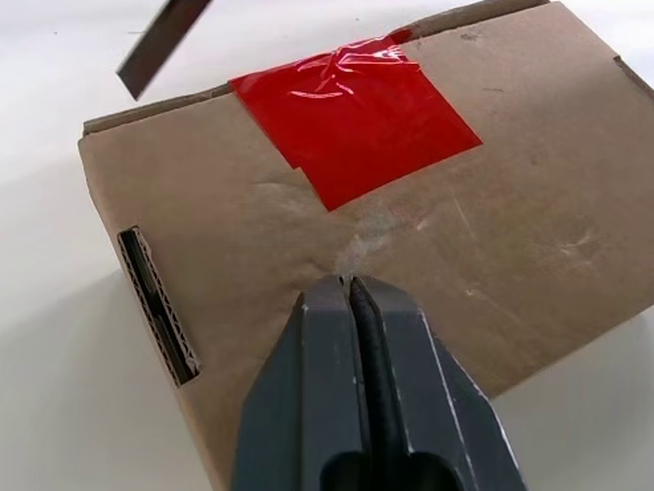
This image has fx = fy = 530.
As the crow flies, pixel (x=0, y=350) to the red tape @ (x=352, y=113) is 12 cm.
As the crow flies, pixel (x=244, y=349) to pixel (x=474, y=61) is 10 cm.
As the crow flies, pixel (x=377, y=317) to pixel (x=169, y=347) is 4 cm.
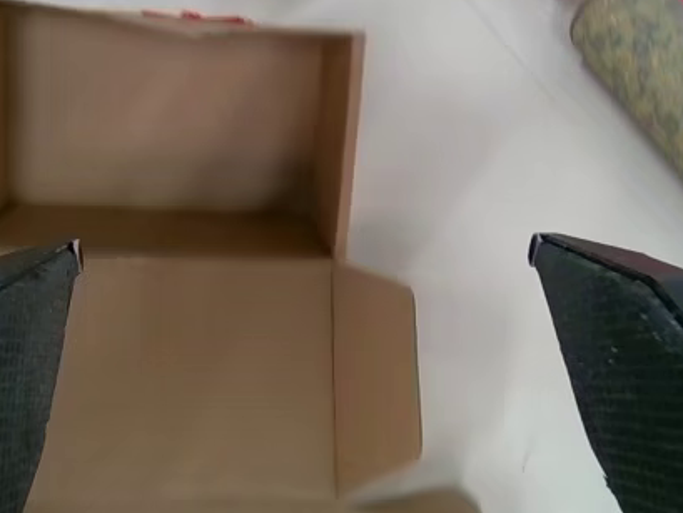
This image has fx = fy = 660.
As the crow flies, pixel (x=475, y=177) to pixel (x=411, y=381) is 16 cm.
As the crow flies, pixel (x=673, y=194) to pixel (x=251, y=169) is 24 cm.
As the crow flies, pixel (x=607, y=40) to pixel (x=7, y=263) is 41 cm.
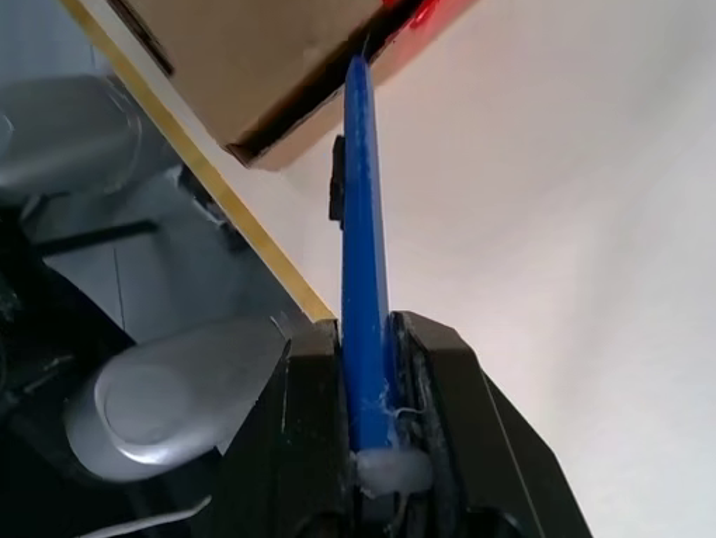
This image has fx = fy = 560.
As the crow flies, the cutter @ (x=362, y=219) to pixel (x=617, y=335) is 15 cm.
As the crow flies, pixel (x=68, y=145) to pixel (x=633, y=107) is 39 cm.
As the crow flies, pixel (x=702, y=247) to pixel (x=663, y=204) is 2 cm.
